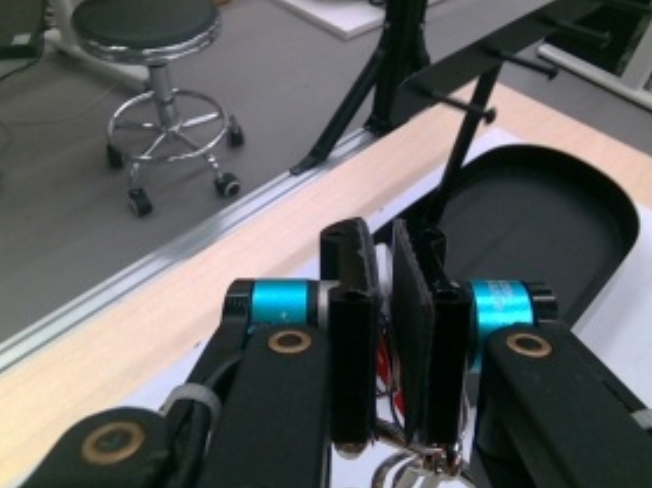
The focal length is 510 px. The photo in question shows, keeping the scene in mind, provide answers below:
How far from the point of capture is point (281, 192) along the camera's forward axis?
1.385 meters

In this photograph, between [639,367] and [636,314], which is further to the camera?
[636,314]

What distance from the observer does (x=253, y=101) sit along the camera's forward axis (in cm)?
168.0

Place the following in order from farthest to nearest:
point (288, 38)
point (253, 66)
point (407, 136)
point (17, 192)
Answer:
1. point (288, 38)
2. point (253, 66)
3. point (17, 192)
4. point (407, 136)

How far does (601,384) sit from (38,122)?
70.54 inches

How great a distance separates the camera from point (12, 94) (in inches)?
64.65

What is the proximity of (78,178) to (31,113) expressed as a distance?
0.385 metres

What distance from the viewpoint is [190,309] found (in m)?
0.395

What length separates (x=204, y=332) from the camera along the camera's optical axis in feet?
1.240

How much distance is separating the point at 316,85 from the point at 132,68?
61.9 centimetres

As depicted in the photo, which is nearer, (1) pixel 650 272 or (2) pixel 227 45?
(1) pixel 650 272

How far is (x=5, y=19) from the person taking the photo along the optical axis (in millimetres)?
1829

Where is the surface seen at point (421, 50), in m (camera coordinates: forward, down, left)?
(1.385, -0.536, -0.264)

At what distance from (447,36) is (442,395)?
2.227 metres

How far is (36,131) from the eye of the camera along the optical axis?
1.518 m

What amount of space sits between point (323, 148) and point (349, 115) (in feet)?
0.390

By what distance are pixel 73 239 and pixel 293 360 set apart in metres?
1.334

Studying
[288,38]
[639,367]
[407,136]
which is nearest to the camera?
[639,367]

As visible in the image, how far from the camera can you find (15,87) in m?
1.670

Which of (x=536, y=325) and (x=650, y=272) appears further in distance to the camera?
(x=650, y=272)

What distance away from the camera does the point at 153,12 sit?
112.3cm

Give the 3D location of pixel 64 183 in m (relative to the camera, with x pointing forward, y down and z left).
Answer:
(1.376, -0.167, 0.715)

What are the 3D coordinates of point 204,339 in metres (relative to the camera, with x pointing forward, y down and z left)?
(0.369, 0.070, 0.088)
